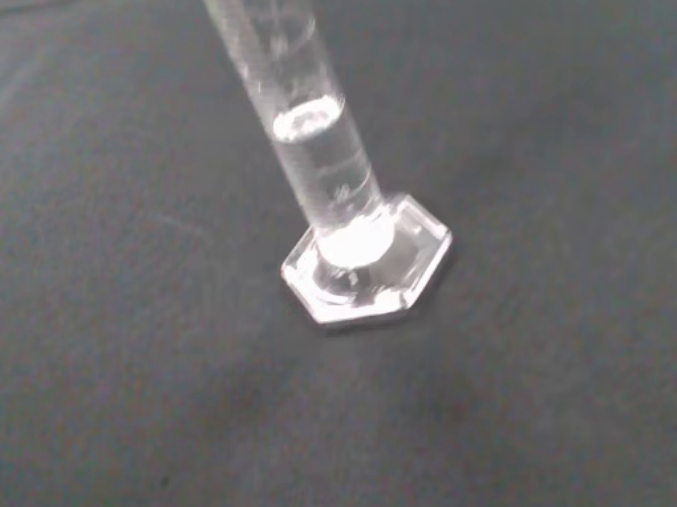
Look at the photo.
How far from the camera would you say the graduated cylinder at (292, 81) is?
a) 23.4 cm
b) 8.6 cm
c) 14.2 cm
a
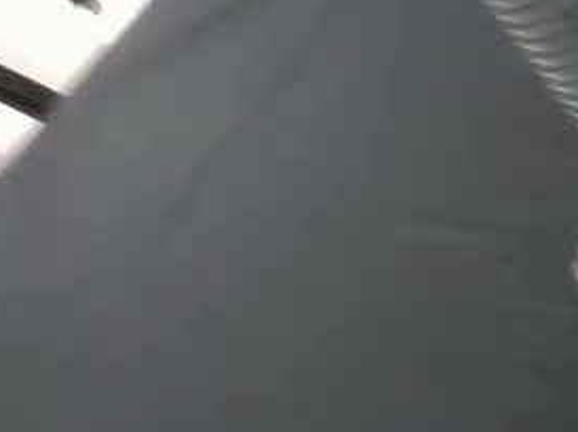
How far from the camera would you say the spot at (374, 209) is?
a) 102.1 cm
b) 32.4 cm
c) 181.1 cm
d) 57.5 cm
b
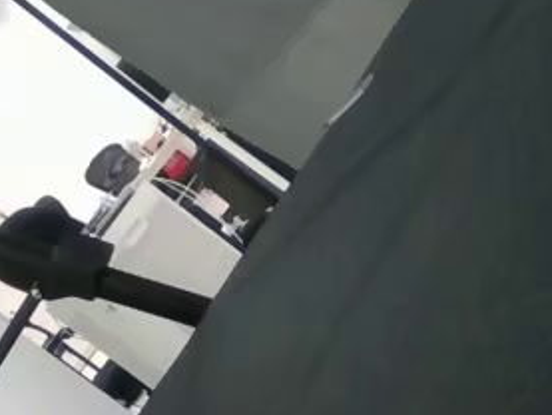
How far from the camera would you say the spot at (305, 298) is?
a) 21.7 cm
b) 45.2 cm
b
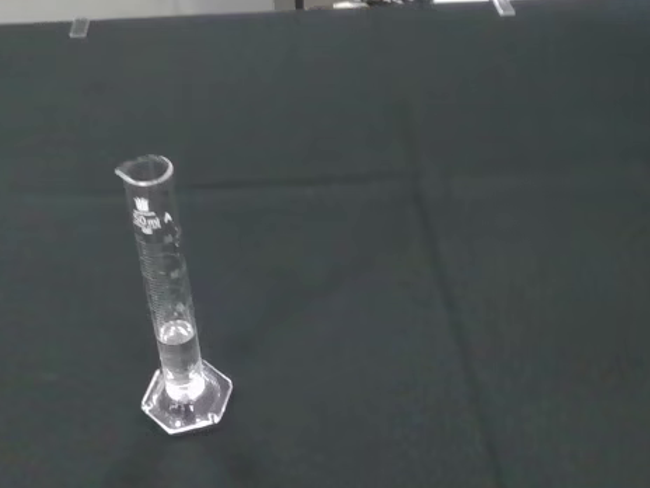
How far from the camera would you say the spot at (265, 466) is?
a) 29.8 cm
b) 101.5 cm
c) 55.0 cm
c
